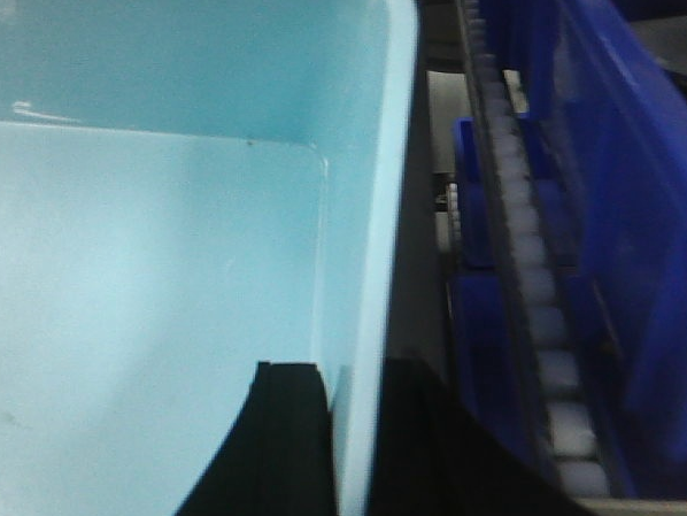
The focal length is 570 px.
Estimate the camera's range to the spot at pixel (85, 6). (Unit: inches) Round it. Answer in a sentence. Measured from the camera, the spot at pixel (85, 6) is 7 in away.
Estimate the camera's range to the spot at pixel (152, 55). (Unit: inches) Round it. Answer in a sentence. Measured from the camera, the spot at pixel (152, 55) is 7 in away.
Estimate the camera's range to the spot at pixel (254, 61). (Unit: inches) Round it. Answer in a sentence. Measured from the camera, the spot at pixel (254, 61) is 7 in away.
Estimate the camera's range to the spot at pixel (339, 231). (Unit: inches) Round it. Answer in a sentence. Measured from the camera, the spot at pixel (339, 231) is 6 in away.
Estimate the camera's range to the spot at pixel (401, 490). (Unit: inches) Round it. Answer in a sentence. Measured from the camera, the spot at pixel (401, 490) is 3 in away.
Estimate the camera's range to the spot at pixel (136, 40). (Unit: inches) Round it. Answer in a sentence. Measured from the camera, the spot at pixel (136, 40) is 7 in away.
